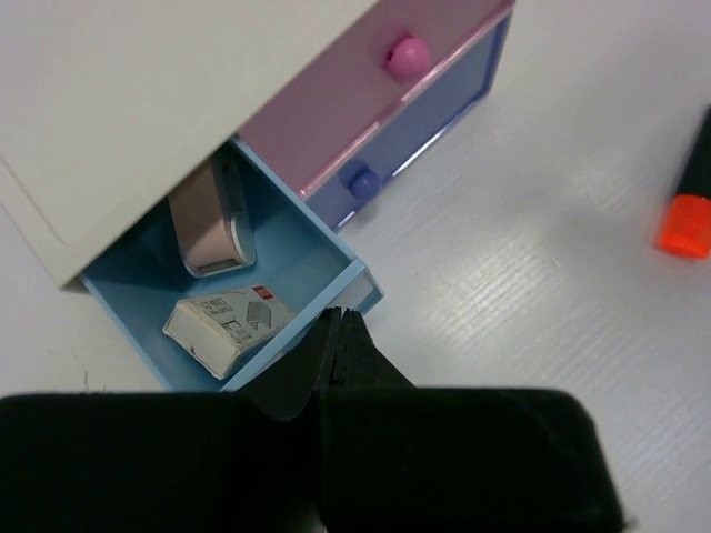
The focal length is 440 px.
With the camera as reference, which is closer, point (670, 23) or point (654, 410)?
point (654, 410)

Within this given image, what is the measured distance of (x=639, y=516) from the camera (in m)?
0.243

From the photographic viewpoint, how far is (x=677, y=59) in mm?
284

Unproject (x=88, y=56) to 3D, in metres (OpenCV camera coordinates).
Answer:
(-0.100, -0.078, 0.159)

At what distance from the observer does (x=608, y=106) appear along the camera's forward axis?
11.26 inches

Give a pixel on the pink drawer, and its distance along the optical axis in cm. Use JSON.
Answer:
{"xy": [333, 117], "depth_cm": 18.4}

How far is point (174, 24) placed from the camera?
155 mm

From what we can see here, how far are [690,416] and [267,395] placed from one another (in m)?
0.275

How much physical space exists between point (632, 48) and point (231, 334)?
0.317 meters

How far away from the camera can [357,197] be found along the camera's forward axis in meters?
0.261

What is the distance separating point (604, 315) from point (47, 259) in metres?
0.283

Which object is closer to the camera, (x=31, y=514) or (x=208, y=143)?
(x=31, y=514)

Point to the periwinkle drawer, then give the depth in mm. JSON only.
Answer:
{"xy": [444, 100], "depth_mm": 260}

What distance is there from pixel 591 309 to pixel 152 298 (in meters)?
0.244

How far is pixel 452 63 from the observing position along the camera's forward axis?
223mm

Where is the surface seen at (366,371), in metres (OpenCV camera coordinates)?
(0.001, 0.022, 0.091)

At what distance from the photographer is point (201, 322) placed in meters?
0.154

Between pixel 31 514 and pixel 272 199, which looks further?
pixel 272 199

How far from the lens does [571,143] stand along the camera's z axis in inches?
11.23
